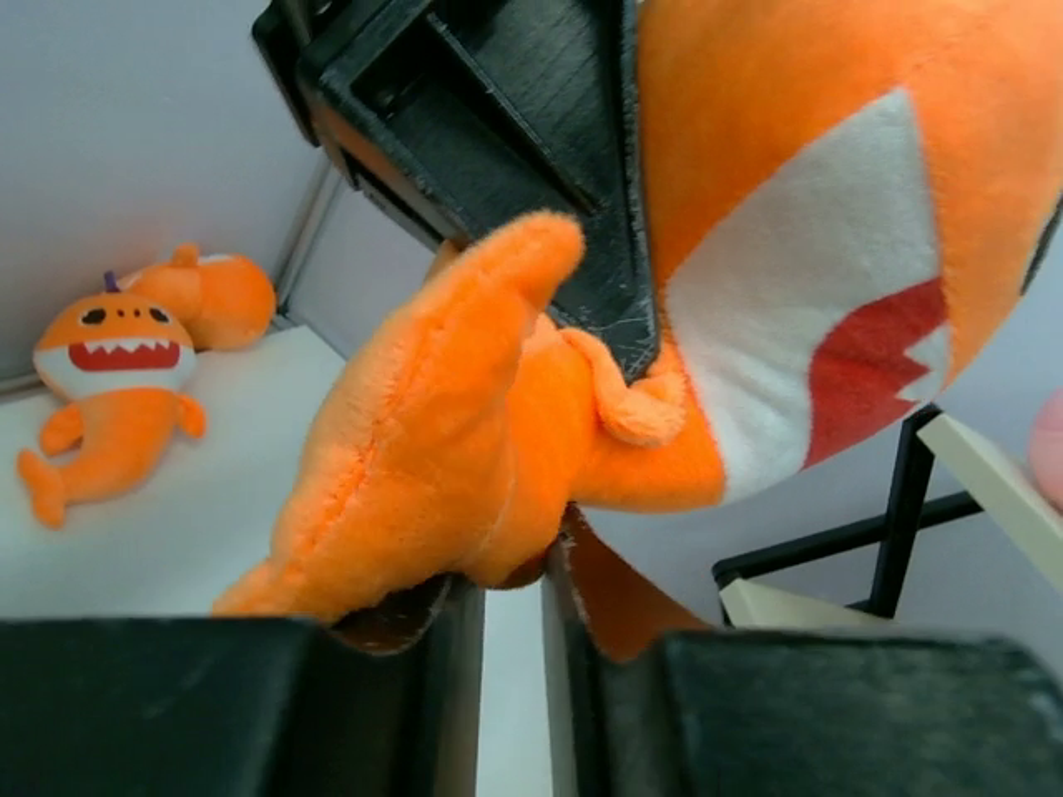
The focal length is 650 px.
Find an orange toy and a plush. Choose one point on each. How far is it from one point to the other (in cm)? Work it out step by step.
Orange toy: at (117, 356), depth ≈ 55.7 cm
Plush: at (854, 156), depth ≈ 10.7 cm
Gap in the image plane ≈ 41.1 cm
Depth gap = 55.7 − 10.7 = 45.0 cm
Total distance = √(gap in the image plane² + depth gap²) = √(41.1² + 45.0²) = 60.9 cm
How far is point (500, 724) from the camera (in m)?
0.587
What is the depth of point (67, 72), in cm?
48.5
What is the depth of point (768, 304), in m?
0.128
